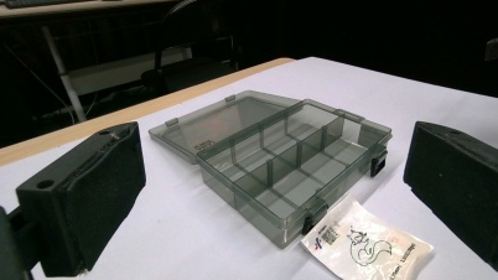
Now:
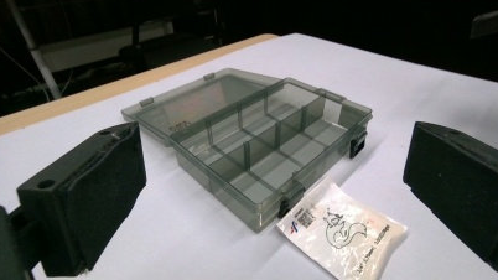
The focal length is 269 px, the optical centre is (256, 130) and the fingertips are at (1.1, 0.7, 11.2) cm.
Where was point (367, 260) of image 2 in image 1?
[394, 278]
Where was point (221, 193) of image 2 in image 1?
[246, 209]
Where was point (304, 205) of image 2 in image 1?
[327, 222]
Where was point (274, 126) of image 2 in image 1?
[295, 146]
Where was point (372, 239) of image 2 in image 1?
[397, 257]
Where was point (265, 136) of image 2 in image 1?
[286, 155]
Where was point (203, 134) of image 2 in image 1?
[227, 153]
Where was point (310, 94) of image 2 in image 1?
[329, 115]
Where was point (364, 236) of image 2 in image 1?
[390, 253]
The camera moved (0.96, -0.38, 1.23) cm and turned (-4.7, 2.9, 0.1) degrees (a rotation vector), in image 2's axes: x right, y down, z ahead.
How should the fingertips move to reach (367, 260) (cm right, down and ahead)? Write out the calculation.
Match in image 1: (394, 278)
Lens distortion: small, but the shift is too small to rely on once the turn is undone
Depth by eye ≈ 20.6 cm
Right of the camera = (x - centre x) · depth / focal length = (367 - 256) · 20.6 / 269 = 8.5 cm
Down from the camera = (y - centre y) · depth / focal length = (260 - 130) · 20.6 / 269 = 10.0 cm
Offset = (right, down, depth) - fingertips = (8.5, 10.0, 20.6) - (1.1, 0.7, 11.2) = (7.4, 9.3, 9.4) cm
Would the fingertips close on that exact spot? no
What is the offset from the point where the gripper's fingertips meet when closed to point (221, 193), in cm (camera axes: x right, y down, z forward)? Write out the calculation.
Match in image 1: (246, 209)
Lens distortion: small
With the camera's turn undone = (246, 209) rotated by (4.7, -2.9, -0.1) degrees = (233, 186)
Disparity in x = 233 - 221 = 12 px
Pixels from centre = 233 - 256 = -23 px
Depth = (focal length · move right - pixels from centre · move ahead) / disparity = (269 · 0.96 - (-23) · 1.23) / 12 = (258.24 - (-28.29)) / 12 = 286.53 / 12 = 23.9 cm
Right of the camera = (x - centre x) · depth / focal length = (221 - 256) · 23.9 / 269 = -3.1 cm
Down from the camera = (y - centre y) · depth / focal length = (193 - 130) · 23.9 / 269 = 5.6 cm
Offset = (right, down, depth) - fingertips = (-3.1, 5.6, 23.9) - (1.1, 0.7, 11.2) = (-4.2, 4.9, 12.7) cm
Would the fingertips close on that exact spot? no
